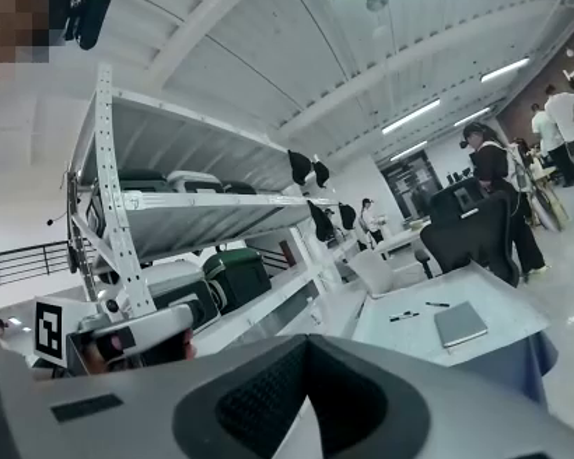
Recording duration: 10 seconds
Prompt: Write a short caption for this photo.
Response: Tilted view of a busy workspace with shelves

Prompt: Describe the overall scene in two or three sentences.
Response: The view is tilted and shows a bright indoor workspace with a white metal shelving unit holding bins or cases on the left. On the right, a white table holds a grey notebook and pens, with a black mesh-backed chair beside it. Several people are standing in the background under long ceiling lights.

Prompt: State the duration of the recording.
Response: The recording lasts 10 seconds.

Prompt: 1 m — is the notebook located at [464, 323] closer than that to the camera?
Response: Yes

